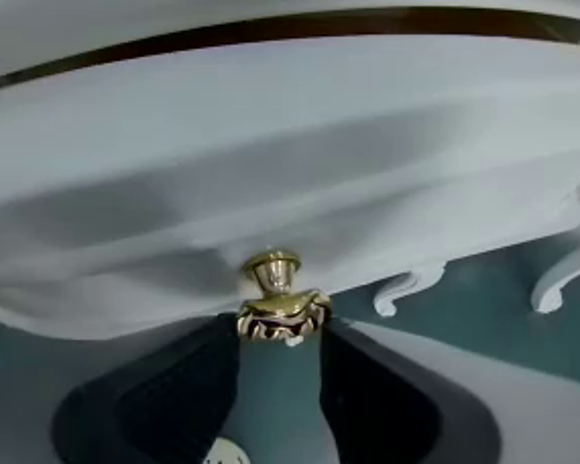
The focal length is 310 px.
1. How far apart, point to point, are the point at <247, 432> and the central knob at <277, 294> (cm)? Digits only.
67.4
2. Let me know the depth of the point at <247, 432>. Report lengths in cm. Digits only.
63.7
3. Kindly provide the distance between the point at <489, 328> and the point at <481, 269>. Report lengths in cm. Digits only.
15.9
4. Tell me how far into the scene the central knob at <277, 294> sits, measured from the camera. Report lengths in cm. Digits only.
11.5
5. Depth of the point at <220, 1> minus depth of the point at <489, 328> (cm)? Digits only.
-64.4
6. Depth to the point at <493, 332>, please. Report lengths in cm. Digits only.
70.7
